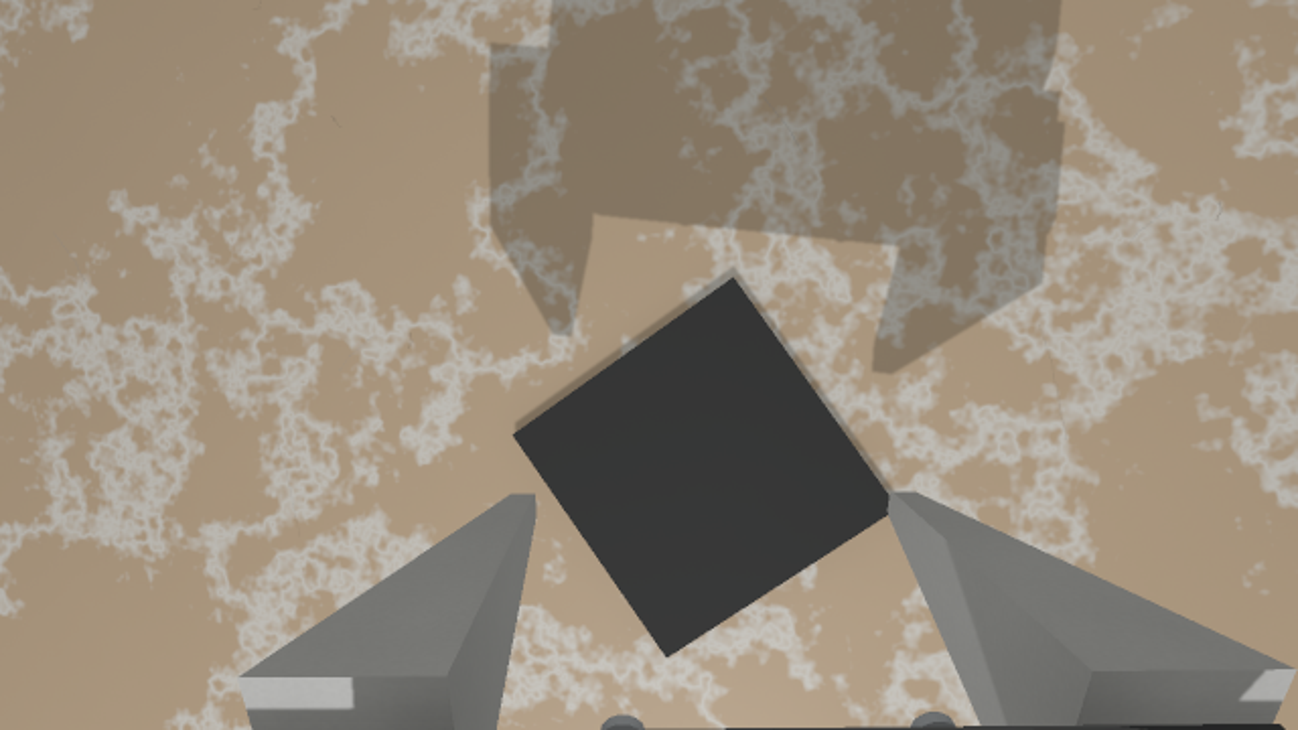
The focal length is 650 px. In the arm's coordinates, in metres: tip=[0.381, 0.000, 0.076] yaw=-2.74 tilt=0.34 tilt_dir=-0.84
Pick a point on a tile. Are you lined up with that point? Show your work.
Tile: pixel (702, 469)
Spot straight below the gripper: (713, 473)
Gap right in the image ≈ -0.003 m
Gap up in the image ≈ 0.001 m
Image right, in the arm's axes = (cos(yaw), sin(yaw)) = (cos(-2.74), sin(-2.74)) = (-0.920, -0.391)
Image up, in the arm's axes = (-sin(yaw), cos(yaw)) = (0.391, -0.920)
Move = gap right × image right + gap up × image up = -0.003 × (-0.920, -0.391) + 0.001 × (0.391, -0.920) = (0.003, 0.000) m
Goal = tip + move = (0.381, 0.000) + (0.003, 0.000) = (0.384, 0.000) m
Distance to move = √(0.003² + 0.000²) = 0.003 m
Lined up (within 0.02 m)? 0.003 < 0.02, so yes
